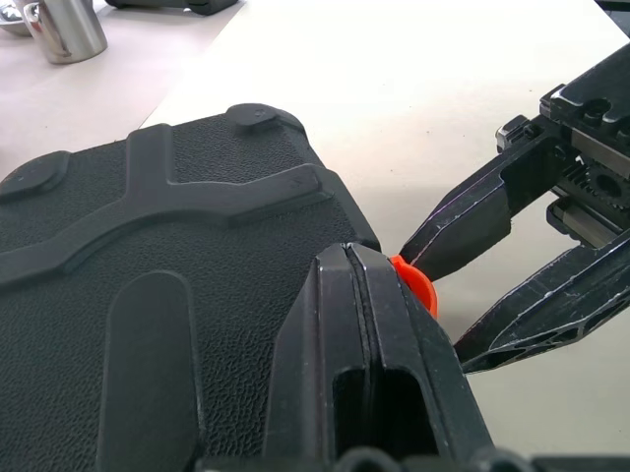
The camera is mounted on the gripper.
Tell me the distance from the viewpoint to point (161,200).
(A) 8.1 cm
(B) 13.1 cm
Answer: B
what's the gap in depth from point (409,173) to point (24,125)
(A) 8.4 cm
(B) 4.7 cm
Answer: A
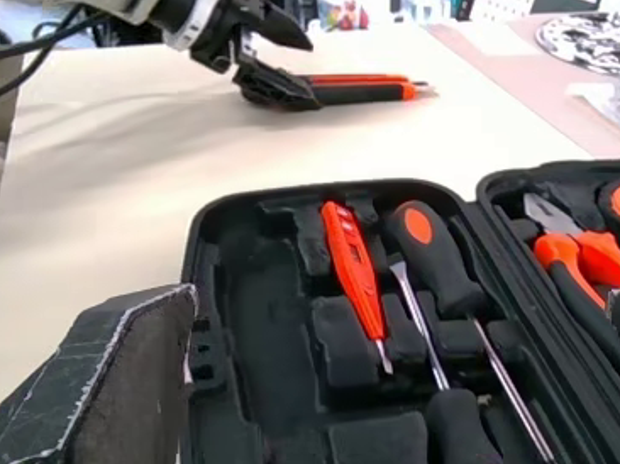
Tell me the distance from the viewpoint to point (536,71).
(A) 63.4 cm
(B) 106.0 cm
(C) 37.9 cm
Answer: A
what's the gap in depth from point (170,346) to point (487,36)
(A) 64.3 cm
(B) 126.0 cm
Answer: A
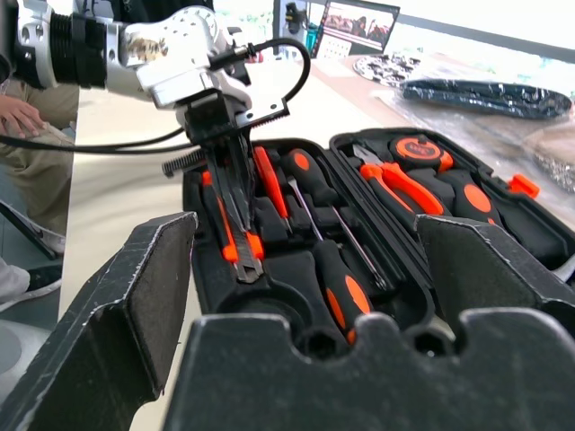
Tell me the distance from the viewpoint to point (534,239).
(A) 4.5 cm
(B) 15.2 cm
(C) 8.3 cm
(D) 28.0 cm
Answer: D
